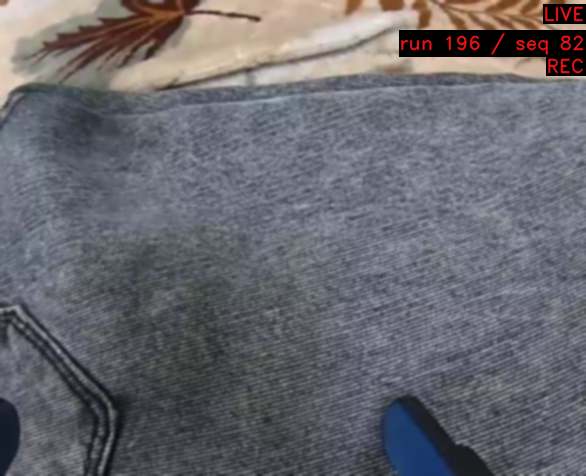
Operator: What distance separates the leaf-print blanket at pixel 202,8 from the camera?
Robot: Around 210 mm
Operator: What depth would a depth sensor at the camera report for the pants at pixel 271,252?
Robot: Around 130 mm
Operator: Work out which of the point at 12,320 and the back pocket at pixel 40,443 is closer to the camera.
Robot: The back pocket at pixel 40,443
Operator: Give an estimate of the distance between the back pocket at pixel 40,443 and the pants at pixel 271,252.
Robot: Around 94 mm
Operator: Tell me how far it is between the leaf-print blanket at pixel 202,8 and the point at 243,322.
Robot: Around 179 mm
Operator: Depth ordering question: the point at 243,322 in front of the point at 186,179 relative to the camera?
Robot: Yes
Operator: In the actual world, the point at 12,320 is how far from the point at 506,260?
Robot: Around 166 mm
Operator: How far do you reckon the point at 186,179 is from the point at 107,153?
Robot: Around 35 mm
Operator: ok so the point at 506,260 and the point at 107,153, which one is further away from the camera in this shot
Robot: The point at 107,153
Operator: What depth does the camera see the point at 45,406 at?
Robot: Around 109 mm
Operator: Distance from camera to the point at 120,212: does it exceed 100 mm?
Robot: Yes
